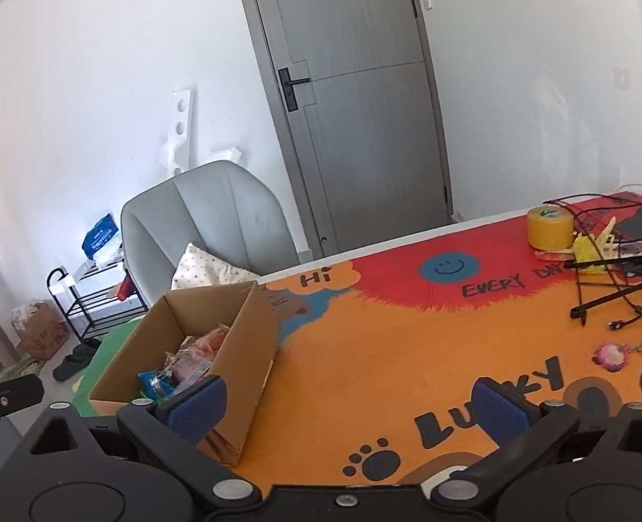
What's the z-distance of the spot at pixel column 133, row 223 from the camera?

About 93.4 cm from the camera.

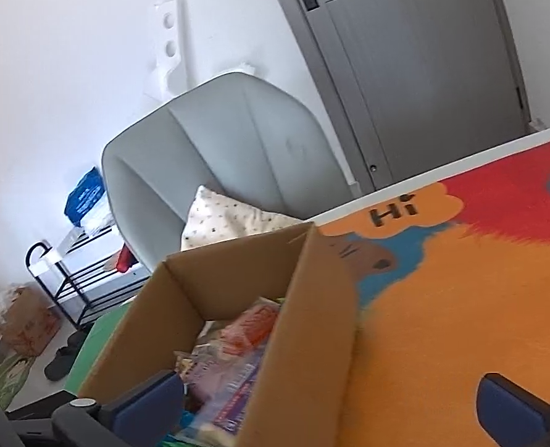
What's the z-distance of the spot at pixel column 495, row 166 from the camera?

About 48.4 cm from the camera.

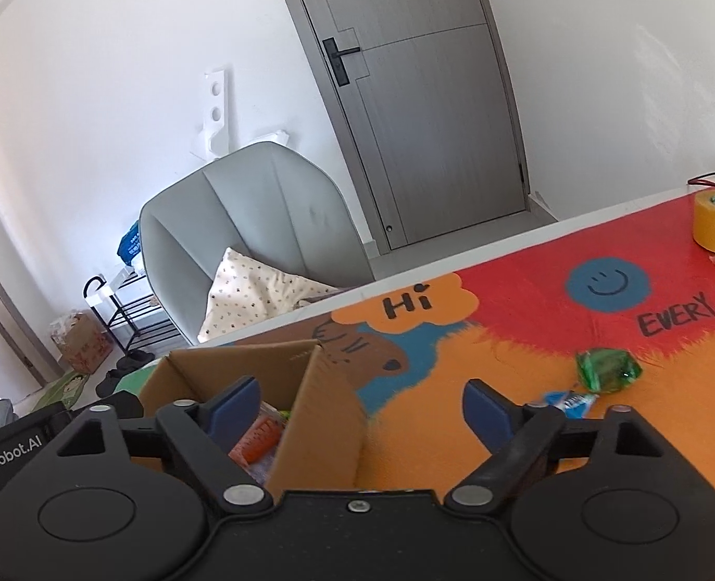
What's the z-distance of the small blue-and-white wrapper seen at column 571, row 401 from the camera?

About 22.6 cm from the camera.

